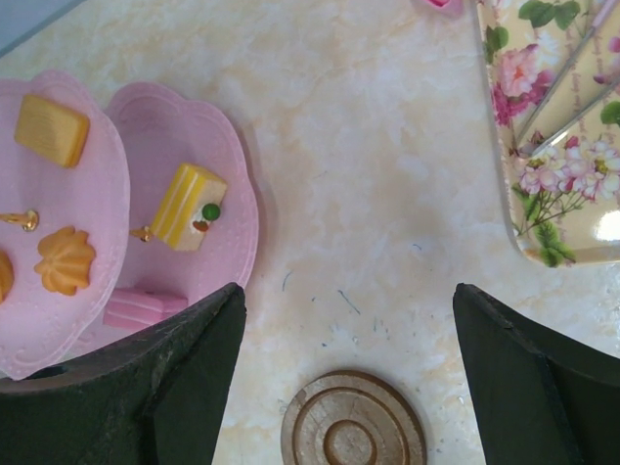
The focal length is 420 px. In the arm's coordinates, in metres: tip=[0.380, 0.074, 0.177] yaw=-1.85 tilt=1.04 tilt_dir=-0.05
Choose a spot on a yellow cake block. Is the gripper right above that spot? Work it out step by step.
Yellow cake block: pixel (53, 127)
Where the gripper would land: (436, 288)
Gap right in the image ≈ -0.225 m
Gap up in the image ≈ 0.103 m
Image right, in the arm's axes = (cos(yaw), sin(yaw)) = (cos(-1.85), sin(-1.85)) = (-0.276, -0.961)
Image up, in the arm's axes = (-sin(yaw), cos(yaw)) = (0.961, -0.276)
Move = gap right · image right + gap up · image up = -0.225 · (-0.276, -0.961) + 0.103 · (0.961, -0.276) = (0.161, 0.188) m
Goal = tip + move = (0.380, 0.074) + (0.161, 0.188) = (0.541, 0.262) m
Distance to move = √(0.161² + 0.188²) = 0.248 m
Lined up (within 0.02 m)? 0.248 ≥ 0.02, so no
